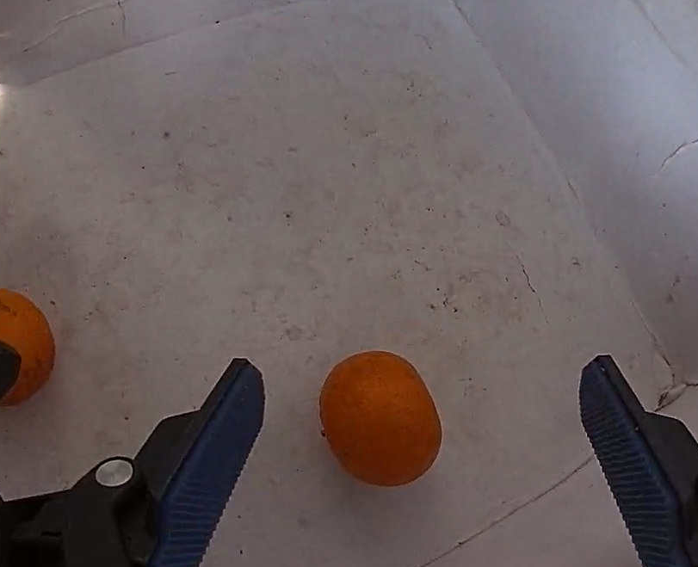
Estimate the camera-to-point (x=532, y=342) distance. 7.7 inches
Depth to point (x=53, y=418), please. 6.4 inches
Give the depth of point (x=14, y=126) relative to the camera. 7.5 inches
